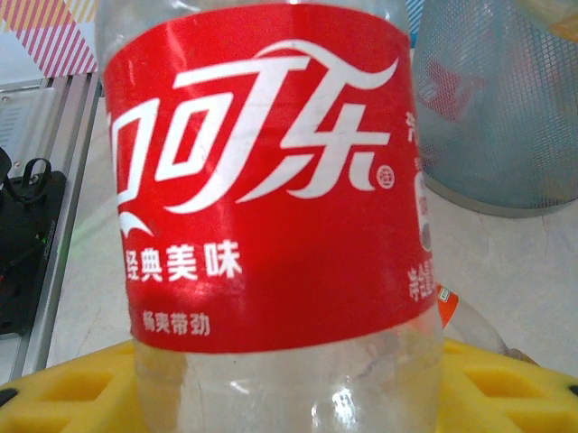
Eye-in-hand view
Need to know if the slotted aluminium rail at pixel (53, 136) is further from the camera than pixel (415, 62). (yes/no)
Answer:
yes
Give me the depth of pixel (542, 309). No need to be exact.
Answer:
31 centimetres
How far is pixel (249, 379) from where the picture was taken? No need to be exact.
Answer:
5 centimetres
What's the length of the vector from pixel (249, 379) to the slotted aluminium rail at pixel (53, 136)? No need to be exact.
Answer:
54 centimetres
